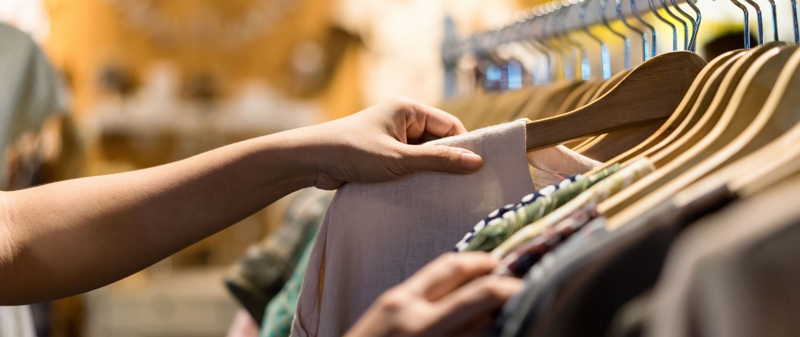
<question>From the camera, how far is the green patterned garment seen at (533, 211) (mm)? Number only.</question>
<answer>709</answer>
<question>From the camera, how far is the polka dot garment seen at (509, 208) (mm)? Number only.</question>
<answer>739</answer>
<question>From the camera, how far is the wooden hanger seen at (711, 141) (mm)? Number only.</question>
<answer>719</answer>
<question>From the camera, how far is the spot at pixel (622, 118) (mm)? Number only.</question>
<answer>842</answer>
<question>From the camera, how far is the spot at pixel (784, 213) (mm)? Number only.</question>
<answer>535</answer>
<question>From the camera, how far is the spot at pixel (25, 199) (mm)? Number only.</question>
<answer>846</answer>
